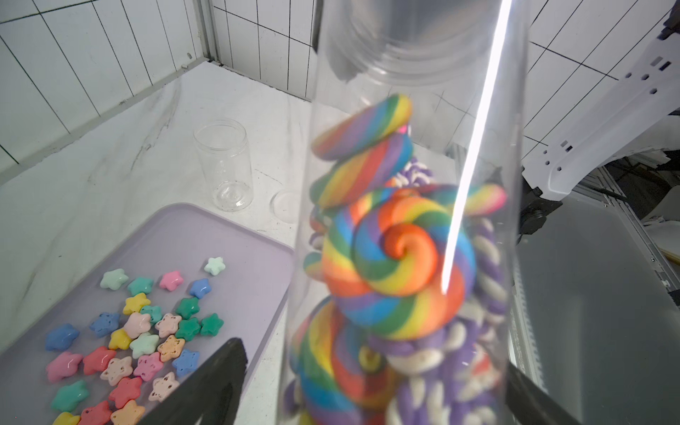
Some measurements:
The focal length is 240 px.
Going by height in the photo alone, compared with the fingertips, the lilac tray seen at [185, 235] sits higher.
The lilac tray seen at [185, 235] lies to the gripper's left.
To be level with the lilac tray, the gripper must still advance 9 in.
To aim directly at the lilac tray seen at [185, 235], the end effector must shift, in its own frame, down.
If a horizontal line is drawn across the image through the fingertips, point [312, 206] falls above it.
